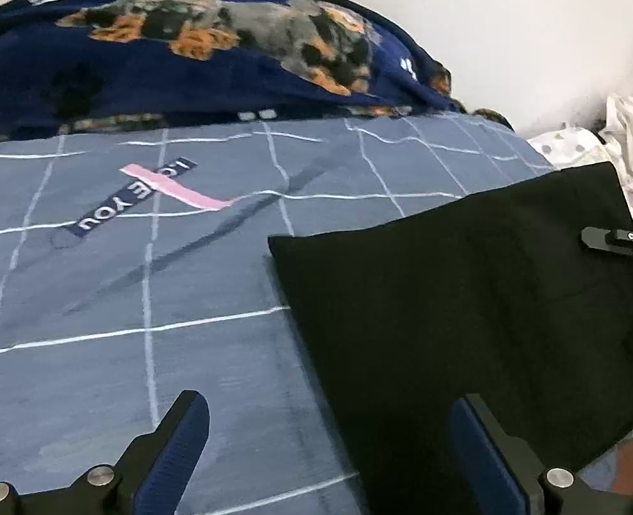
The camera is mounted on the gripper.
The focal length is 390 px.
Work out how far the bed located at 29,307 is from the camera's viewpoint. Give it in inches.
about 8.6in
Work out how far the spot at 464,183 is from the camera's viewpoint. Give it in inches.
about 18.7in
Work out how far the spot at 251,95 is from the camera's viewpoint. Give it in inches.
about 16.9in
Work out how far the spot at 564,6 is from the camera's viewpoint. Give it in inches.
about 25.6in
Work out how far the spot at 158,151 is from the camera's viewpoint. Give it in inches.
about 14.7in
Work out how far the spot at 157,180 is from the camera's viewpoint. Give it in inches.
about 13.4in
